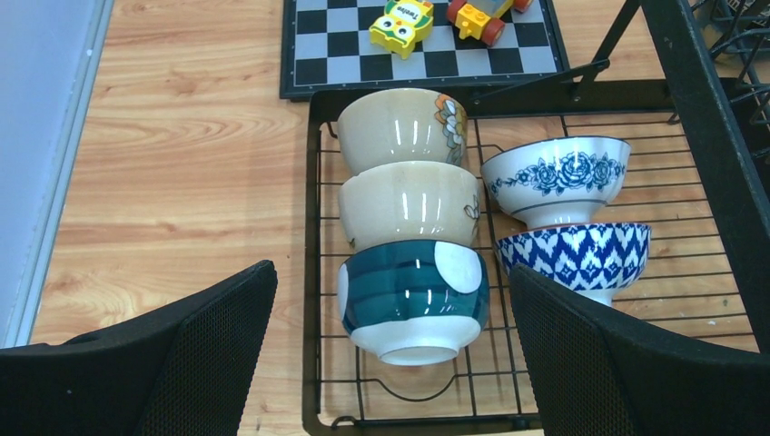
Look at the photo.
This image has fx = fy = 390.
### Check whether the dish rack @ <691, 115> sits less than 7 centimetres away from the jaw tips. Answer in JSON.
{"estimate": false}

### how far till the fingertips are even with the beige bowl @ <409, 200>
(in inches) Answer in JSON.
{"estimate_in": 4.1}

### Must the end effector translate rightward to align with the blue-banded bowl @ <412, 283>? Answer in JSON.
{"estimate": true}

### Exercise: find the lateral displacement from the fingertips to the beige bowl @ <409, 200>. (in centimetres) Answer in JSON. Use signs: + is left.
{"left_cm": -1.1}

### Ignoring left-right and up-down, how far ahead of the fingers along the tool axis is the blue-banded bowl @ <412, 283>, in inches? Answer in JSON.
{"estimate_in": 1.9}

